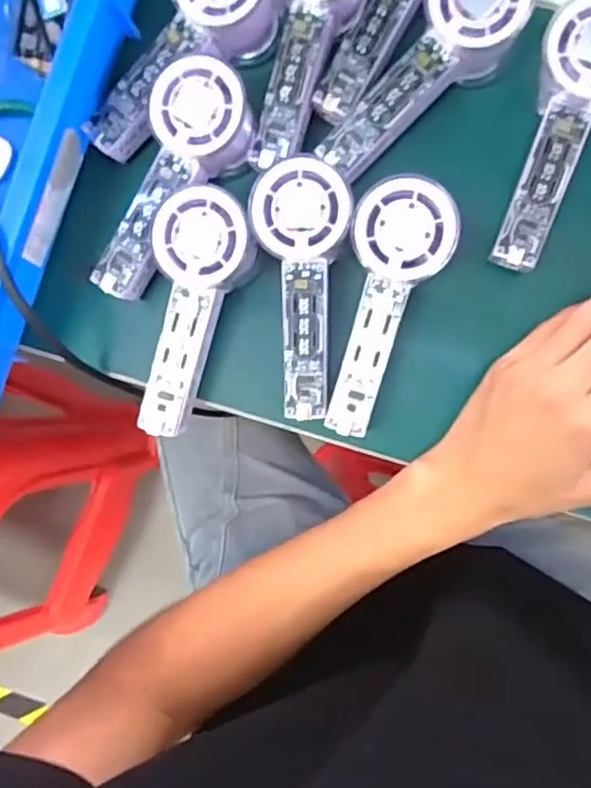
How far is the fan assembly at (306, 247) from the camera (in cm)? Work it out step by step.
Edge pixels: (318, 159), (286, 419)
True size: about 15.6 cm
Size in pixels = sqrt((318 - 286)^2 + (419 - 159)^2) = 262 px
Focal length: about 670 px
Depth = focal length * true size / size in pixels = 670 * 15.6 / 262 = 39.9 cm
